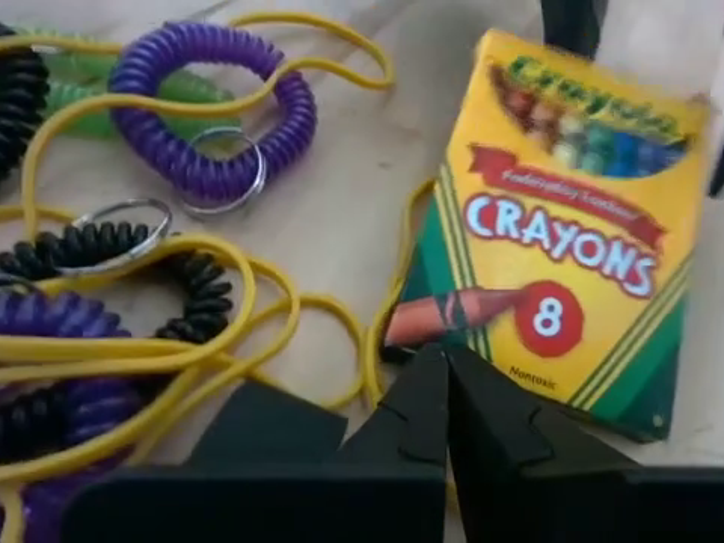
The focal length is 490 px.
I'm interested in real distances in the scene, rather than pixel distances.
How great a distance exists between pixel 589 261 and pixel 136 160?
0.11 metres

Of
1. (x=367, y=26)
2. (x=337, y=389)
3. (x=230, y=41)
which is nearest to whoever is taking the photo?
(x=337, y=389)

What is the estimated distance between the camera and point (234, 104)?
121mm

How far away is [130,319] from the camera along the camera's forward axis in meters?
0.10

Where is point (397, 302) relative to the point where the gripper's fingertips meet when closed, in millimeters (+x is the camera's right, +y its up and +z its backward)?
(-11, 13, 0)

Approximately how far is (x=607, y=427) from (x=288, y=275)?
0.268 ft

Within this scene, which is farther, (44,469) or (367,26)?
(367,26)

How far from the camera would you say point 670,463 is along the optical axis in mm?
112

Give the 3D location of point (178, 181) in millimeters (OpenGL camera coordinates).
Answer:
(-42, 21, -116)

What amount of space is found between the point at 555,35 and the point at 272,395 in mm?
137

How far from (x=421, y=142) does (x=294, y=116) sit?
41mm

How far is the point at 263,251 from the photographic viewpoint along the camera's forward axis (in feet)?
0.39

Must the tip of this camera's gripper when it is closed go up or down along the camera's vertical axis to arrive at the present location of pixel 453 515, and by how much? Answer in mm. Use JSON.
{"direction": "down", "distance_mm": 29}

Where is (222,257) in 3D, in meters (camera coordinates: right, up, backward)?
(-0.031, 0.003, -0.112)

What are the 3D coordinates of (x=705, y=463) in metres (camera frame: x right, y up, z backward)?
(0.086, -0.048, -0.114)

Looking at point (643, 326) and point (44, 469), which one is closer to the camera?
point (44, 469)

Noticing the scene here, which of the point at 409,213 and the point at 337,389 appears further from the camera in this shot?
the point at 409,213

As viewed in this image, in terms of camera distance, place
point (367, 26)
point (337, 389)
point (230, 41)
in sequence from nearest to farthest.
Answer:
point (337, 389) < point (230, 41) < point (367, 26)

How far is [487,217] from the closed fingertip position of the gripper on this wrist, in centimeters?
3.5

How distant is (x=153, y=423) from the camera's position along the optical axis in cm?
8.8

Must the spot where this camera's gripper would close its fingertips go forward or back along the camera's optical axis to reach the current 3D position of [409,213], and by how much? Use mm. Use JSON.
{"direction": "forward", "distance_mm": 26}

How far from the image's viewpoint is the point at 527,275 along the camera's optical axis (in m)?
0.11

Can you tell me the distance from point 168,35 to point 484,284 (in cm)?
9.9

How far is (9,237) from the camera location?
0.11 metres

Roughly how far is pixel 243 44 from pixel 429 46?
77 millimetres

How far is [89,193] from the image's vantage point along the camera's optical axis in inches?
4.65

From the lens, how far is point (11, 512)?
0.251 feet
